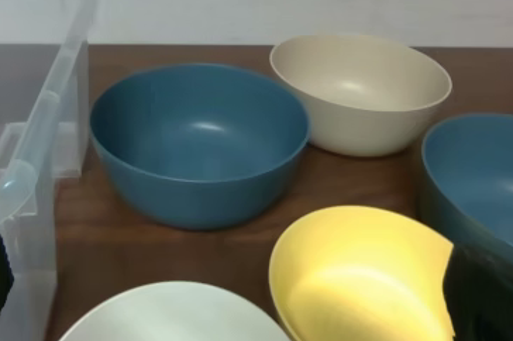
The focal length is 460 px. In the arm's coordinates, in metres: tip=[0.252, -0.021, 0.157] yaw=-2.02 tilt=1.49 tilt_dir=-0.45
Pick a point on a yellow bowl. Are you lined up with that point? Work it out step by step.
Yellow bowl: at (365, 276)
Where the gripper would land if lowered straight down: below the image
Error right in the image ≈ 0.093 m
Error up in the image ≈ 0.139 m
Image right, in the arm's axes = (cos(yaw), sin(yaw)) = (cos(-2.02), sin(-2.02)) = (-0.434, -0.901)
Image up, in the arm's axes = (-sin(yaw), cos(yaw)) = (0.901, -0.434)
Move = error right × image right + error up × image up = 0.093 × (-0.434, -0.901) + 0.139 × (0.901, -0.434) = (0.085, -0.144) m
New position = tip + move = (0.252, -0.021) + (0.085, -0.144) = (0.337, -0.165) m
Length of the move = √(0.085² + (-0.144)²) = 0.167 m
Lined up (within 0.02 m)? 0.167 ≥ 0.02, so no
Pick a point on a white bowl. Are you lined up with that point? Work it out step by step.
White bowl: at (168, 327)
Where the gripper would land if lowered straight down: below the image
Error right in the image ≈ -0.028 m
Error up in the image ≈ 0.085 m
Image right, in the arm's axes = (cos(yaw), sin(yaw)) = (cos(-2.02), sin(-2.02)) = (-0.434, -0.901)
Image up, in the arm's axes = (-sin(yaw), cos(yaw)) = (0.901, -0.434)
Move = error right × image right + error up × image up = -0.028 × (-0.434, -0.901) + 0.085 × (0.901, -0.434) = (0.089, -0.012) m
New position = tip + move = (0.252, -0.021) + (0.089, -0.012) = (0.341, -0.033) m
Length of the move = √(0.089² + (-0.012)²) = 0.090 m
Lined up (within 0.02 m)? 0.090 ≥ 0.02, so no
